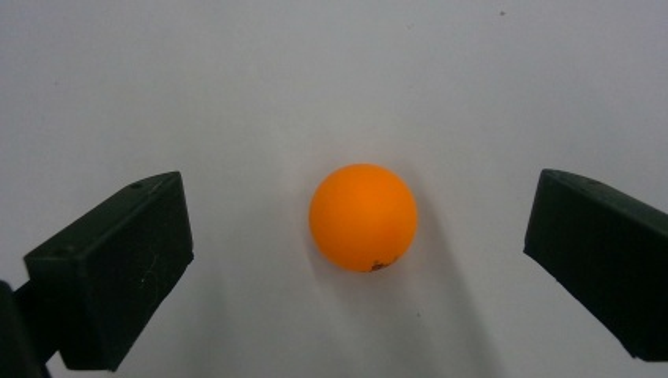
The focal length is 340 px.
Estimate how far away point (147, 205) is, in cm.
7.2
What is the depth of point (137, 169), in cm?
16.0
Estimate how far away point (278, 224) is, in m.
0.15
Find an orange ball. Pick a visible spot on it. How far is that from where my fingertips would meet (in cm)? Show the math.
Where the fingertips would meet: at (360, 208), depth ≈ 11.2 cm
Orange ball: at (363, 214), depth ≈ 11.4 cm
Forward = object depth - fingertip depth = 11.4 - 11.2 = 0.2 cm
Right of the fingertips ≈ 0.1 cm
Down from the fingertips ≈ 0.2 cm
Distance = √(forward² + right² + down²) = √(0.2² + 0.1² + 0.2²) = 0.3 cm
